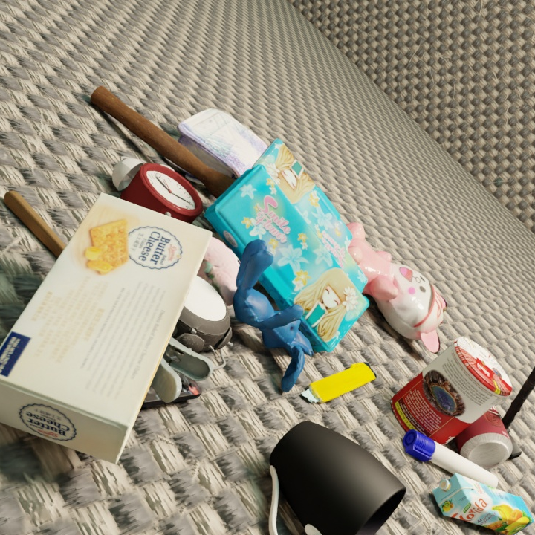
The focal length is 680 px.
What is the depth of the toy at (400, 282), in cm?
103.3
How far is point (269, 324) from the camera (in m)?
0.700
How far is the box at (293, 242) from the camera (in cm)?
84.0
